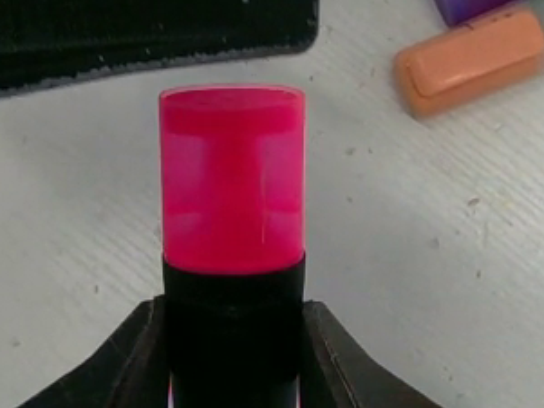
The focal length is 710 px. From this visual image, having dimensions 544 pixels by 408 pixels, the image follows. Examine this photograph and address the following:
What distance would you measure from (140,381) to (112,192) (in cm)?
16.9

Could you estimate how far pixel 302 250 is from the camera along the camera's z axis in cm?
13.7

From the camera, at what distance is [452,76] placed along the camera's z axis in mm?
225

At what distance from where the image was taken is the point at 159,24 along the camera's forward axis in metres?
0.10

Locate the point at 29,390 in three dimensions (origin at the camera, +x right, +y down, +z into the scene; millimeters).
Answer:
(-93, 72, 268)

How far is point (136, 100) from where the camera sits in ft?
0.86

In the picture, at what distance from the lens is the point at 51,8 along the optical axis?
0.09 metres

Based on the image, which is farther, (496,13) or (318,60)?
(318,60)

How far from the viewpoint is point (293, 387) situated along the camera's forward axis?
14.6 centimetres

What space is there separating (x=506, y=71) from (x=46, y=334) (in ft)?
0.62

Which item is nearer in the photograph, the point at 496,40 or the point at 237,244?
the point at 237,244

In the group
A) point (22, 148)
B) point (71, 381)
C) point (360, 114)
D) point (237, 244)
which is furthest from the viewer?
point (22, 148)

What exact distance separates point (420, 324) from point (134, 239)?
4.18 inches

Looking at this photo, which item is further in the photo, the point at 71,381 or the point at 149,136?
the point at 149,136

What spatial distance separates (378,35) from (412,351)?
10.8cm

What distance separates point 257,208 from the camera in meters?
0.13

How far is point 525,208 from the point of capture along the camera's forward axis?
0.24 meters

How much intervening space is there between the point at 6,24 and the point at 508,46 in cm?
17.2

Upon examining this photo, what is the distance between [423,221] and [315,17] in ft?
0.49

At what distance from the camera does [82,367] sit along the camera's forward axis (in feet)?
0.34

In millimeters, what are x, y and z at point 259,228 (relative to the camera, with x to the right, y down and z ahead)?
(-2, 4, 127)

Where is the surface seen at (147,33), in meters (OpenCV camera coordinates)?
(-0.017, -0.023, 0.095)

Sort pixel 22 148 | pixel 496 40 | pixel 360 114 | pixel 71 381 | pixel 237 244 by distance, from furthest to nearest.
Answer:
1. pixel 22 148
2. pixel 360 114
3. pixel 496 40
4. pixel 237 244
5. pixel 71 381
